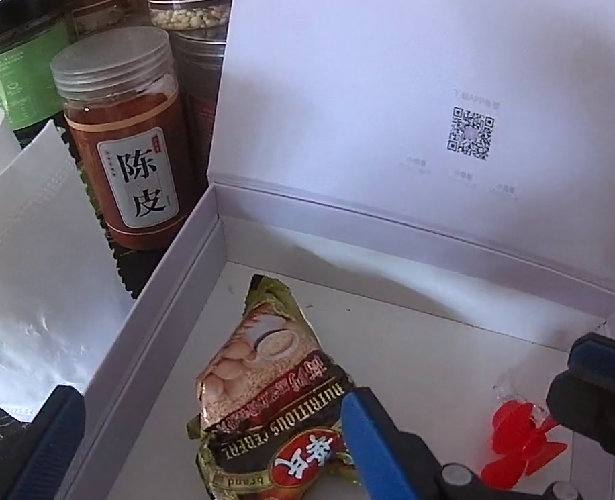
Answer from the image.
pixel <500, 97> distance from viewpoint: 6.2 inches
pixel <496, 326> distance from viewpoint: 8.0 inches
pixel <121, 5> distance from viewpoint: 7.7 inches
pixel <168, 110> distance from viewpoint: 7.1 inches
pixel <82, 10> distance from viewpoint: 7.3 inches
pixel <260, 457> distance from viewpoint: 5.3 inches
